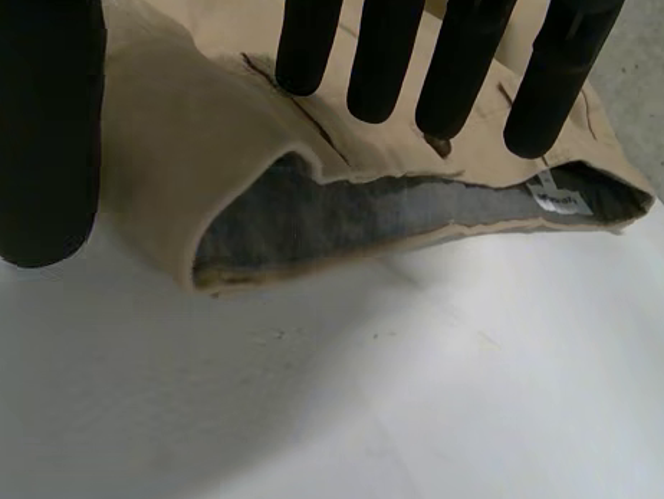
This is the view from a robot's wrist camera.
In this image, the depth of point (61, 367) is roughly 110 millimeters.
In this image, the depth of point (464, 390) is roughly 174 millimeters.
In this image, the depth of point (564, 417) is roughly 198 millimeters.
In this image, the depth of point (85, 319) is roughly 118 millimeters.
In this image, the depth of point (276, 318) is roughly 148 millimeters.
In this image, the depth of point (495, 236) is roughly 248 millimeters.
